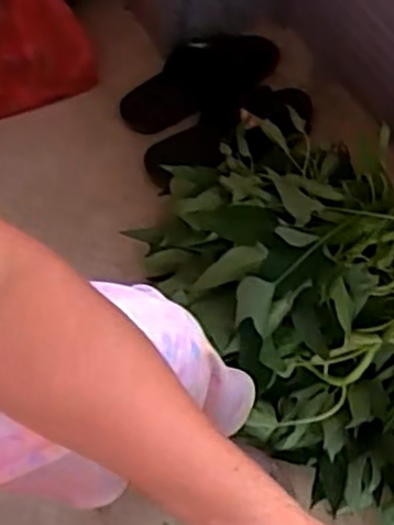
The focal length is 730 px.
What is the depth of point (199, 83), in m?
1.110
